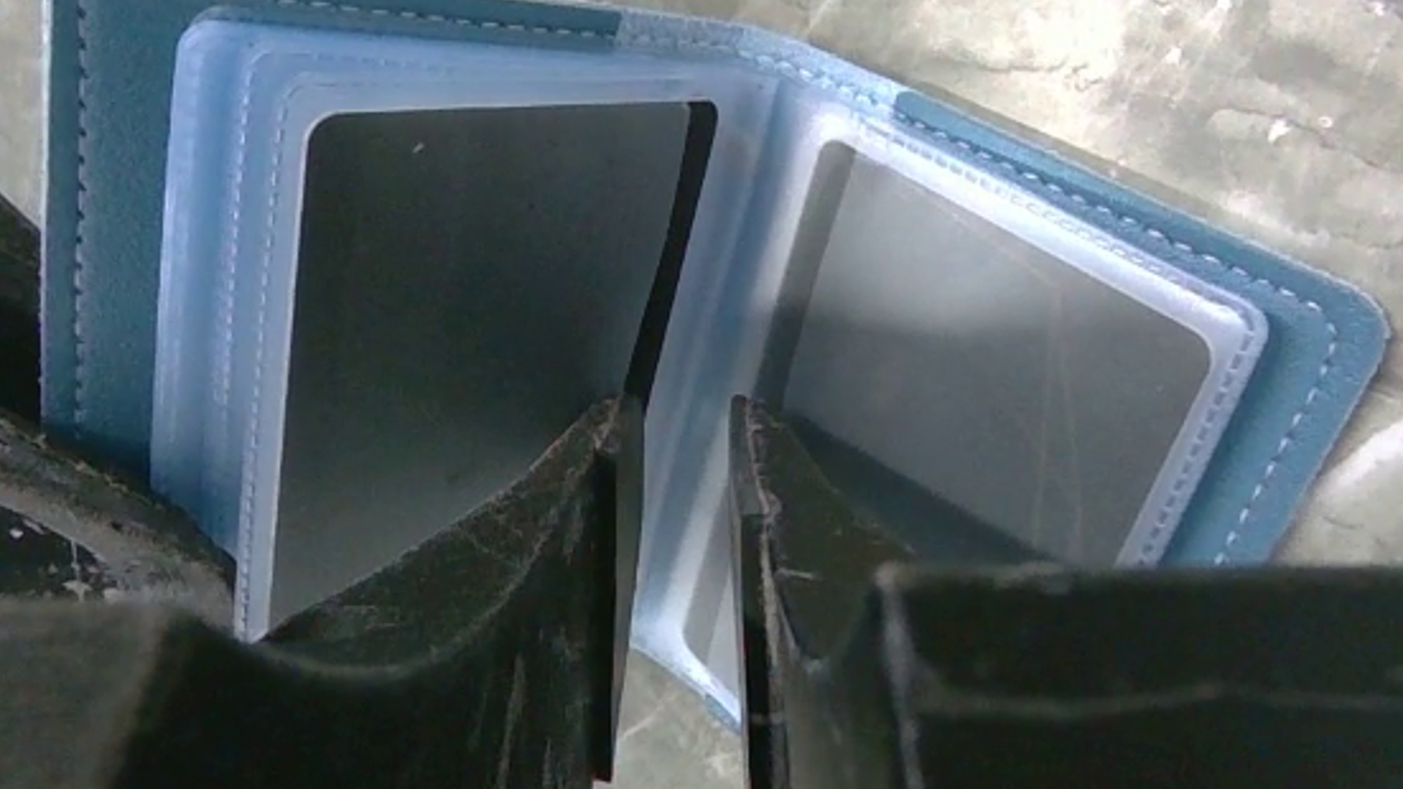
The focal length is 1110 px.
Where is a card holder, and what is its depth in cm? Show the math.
Position in the image: (507, 204)
Edge pixels: (43, 259), (1320, 462)
Apparent span = √((1320 − 43)² + (462 − 259)²) = 1293 px
Actual span ≈ 13.0 cm
Distance = focal length × actual span / apparent span = 1110 × 13.0 / 1293 = 11.2 cm
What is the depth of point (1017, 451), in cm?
12.5
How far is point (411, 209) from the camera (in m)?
0.116
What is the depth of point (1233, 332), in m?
0.108
